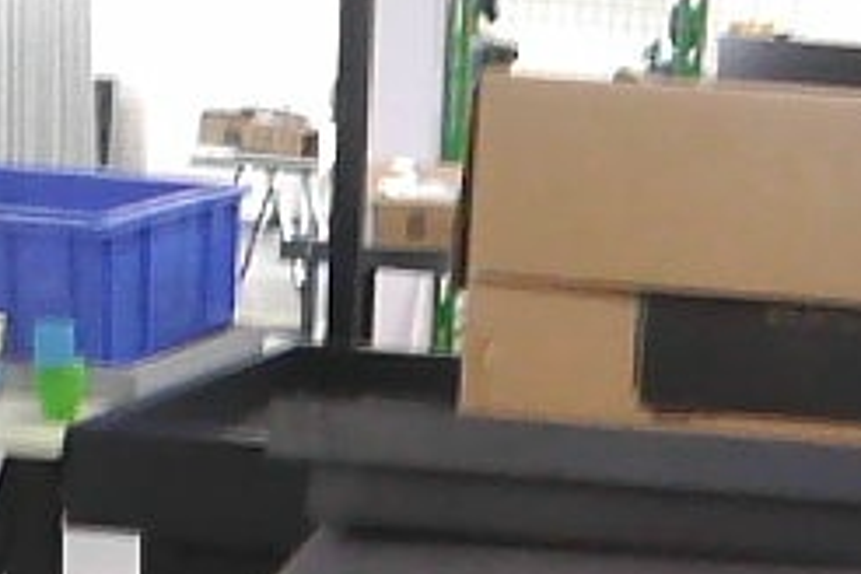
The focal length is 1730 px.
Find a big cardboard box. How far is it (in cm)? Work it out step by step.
Position in the image: (750, 264)
Edge pixels: (827, 440), (849, 94)
Size in pixels = sqrt((849 - 827)**2 + (440 - 94)**2) = 347 px
Actual size ~ 21.6 cm
Depth = focal length * actual size / size in pixels = 1730 * 21.6 / 347 = 107.7 cm
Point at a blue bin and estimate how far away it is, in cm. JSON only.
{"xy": [127, 257], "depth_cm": 176.5}
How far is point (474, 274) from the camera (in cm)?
111.9
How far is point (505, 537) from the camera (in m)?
1.122
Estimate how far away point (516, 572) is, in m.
1.058
